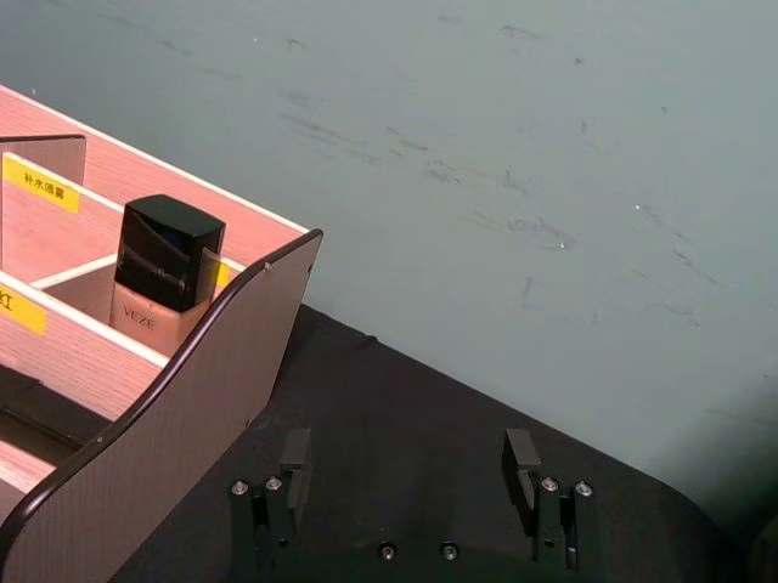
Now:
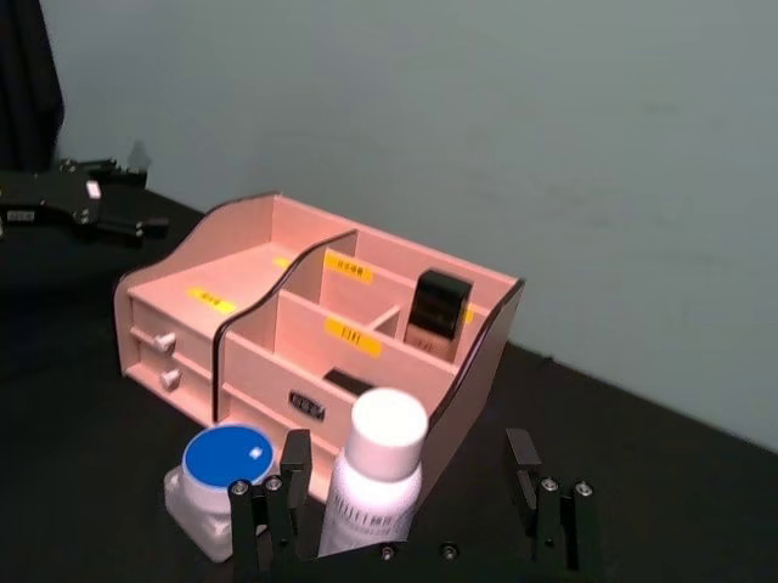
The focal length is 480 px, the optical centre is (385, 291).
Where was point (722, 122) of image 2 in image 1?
[586, 58]
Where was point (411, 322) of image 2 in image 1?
[117, 279]
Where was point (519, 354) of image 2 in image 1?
[334, 329]
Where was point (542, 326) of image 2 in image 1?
[367, 298]
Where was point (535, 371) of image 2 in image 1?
[350, 354]
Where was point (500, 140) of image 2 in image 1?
[326, 49]
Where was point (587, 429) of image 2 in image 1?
[402, 431]
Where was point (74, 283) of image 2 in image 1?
out of view
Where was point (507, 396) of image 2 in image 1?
[305, 388]
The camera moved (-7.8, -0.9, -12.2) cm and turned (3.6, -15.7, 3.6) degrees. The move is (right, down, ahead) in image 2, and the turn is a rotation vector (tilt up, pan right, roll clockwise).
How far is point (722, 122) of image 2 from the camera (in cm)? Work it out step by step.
Same point in image 1: (586, 58)
Lens distortion: small
Corrected for the turn = (586, 58) rotated by (-3.6, 15.7, -3.6) degrees = (738, 41)
Shift in y = 41 - 122 = -81 px
Pixels from centre = 41 - 291 = -250 px
Depth = (focal length * move down - pixels from centre * move ahead) / shift = (480 * (-0.9) - (-250) * (-12.2)) / (-81) = (-432 - 3050) / (-81) = -3482 / (-81) = 43.0 cm
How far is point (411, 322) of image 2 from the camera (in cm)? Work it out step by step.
Same point in image 1: (117, 279)
Lens distortion: small
Corrected for the turn = (117, 279) rotated by (-3.6, 15.7, -3.6) degrees = (270, 320)
Shift in x = 270 - 411 = -141 px
Pixels from centre = 270 - 385 = -115 px
Depth = (focal length * move right - pixels from centre * move ahead) / shift = (480 * (-7.8) - (-115) * (-12.2)) / (-141) = (-3744 - 1403) / (-141) = -5147 / (-141) = 36.5 cm
